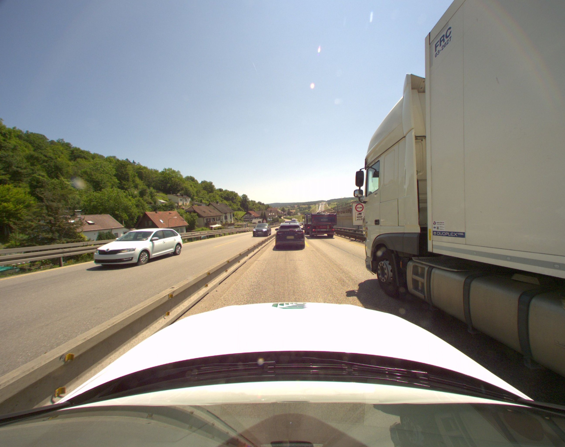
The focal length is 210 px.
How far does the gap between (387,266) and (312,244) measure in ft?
37.0

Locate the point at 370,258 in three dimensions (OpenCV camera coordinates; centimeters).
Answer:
(210, 90, 527)

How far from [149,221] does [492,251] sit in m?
66.2

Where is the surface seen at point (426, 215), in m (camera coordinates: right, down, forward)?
(1.99, -0.10, 2.99)

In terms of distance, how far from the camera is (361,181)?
5.37m

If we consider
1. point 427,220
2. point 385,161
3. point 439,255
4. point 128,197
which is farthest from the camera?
point 128,197

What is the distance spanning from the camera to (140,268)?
781 cm

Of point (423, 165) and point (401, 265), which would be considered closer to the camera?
point (423, 165)

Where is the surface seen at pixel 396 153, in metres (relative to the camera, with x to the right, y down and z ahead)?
(2.02, -1.25, 3.90)

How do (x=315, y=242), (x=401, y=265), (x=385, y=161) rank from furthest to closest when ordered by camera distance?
(x=315, y=242), (x=385, y=161), (x=401, y=265)

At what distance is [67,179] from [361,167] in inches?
3863

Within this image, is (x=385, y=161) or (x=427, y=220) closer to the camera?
(x=427, y=220)

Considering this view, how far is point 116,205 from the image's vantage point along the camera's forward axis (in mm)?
53444

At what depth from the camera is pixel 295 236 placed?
1223cm

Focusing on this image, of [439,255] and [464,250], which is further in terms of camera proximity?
[439,255]

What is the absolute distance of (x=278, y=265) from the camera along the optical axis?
7667 millimetres

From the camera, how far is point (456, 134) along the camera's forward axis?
2.35 metres

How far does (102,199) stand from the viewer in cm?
5393

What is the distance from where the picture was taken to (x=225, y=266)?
6.32 m

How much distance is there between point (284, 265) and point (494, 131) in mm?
6469

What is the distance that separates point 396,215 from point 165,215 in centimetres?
6769

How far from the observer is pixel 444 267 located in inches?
107

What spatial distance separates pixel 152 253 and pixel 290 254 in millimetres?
6169
